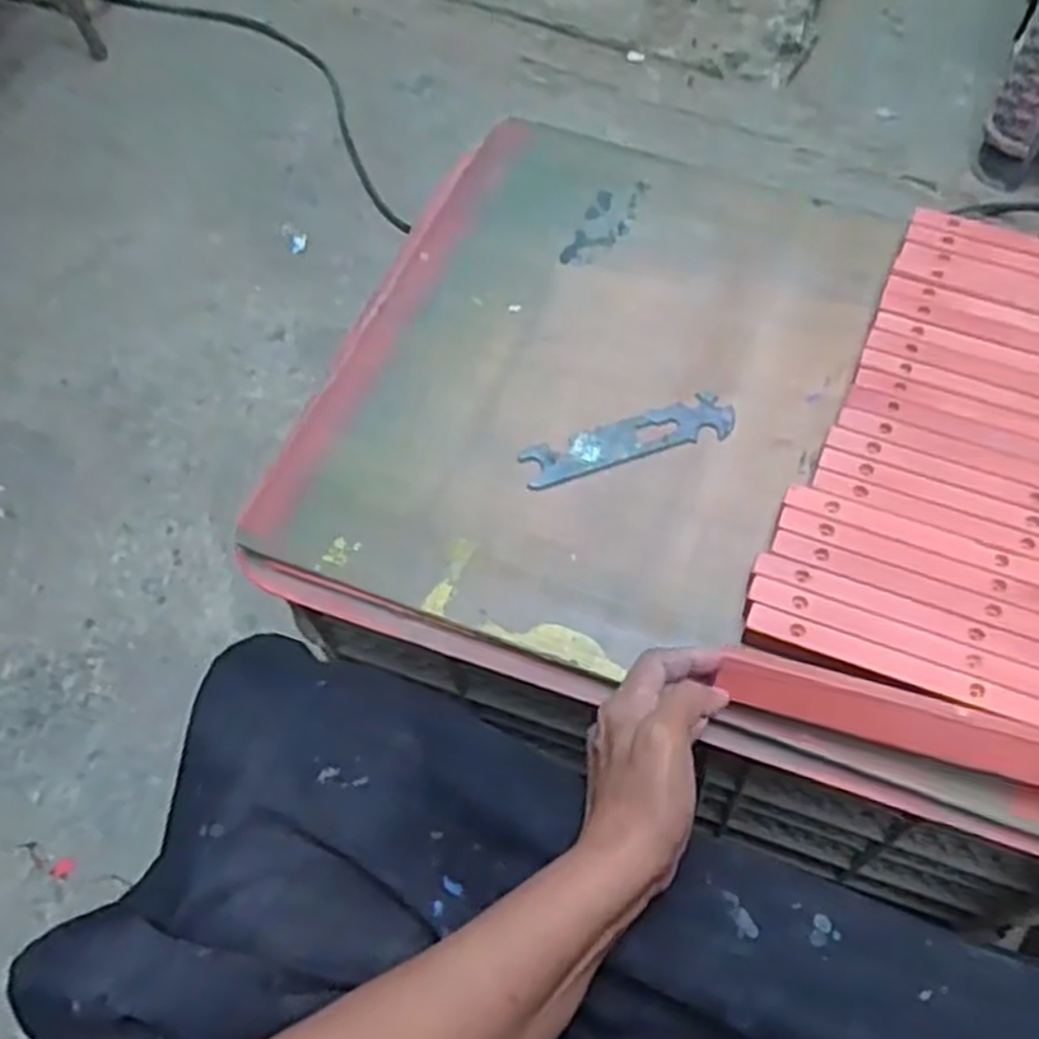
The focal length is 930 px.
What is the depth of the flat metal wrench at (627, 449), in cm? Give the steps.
Edges: (520, 464), (731, 406)
Real size across the view ≈ 13.7 cm
Size in pixels = √((731 - 520)² + (464 - 406)²) = 219 px
Depth = focal length × real size / size in pixels = 930 × 13.7 / 219 = 58.2 cm
